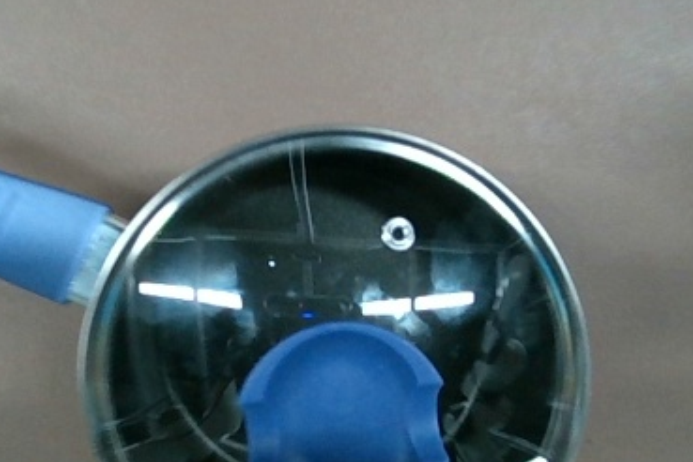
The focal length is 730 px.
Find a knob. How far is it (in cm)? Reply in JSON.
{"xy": [333, 432], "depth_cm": 20.0}
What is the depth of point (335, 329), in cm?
19.5
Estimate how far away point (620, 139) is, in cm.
32.1
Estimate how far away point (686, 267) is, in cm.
32.7
